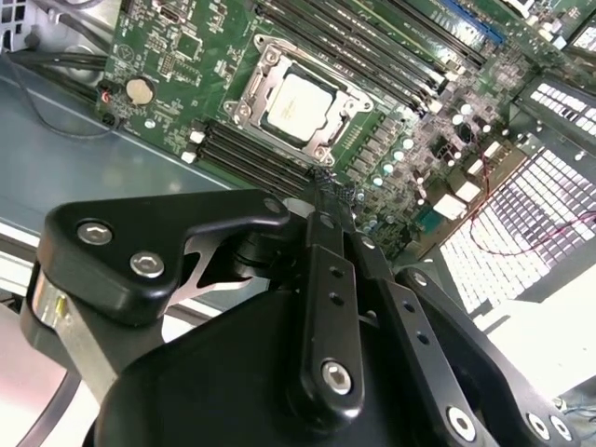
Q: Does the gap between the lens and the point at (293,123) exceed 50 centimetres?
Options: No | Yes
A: No
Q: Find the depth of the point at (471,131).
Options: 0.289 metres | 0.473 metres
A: 0.289 metres
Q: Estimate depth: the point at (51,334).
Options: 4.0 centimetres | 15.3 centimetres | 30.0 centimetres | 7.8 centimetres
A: 7.8 centimetres
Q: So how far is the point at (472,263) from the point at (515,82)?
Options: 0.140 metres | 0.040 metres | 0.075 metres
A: 0.140 metres
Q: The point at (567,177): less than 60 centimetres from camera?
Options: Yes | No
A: Yes
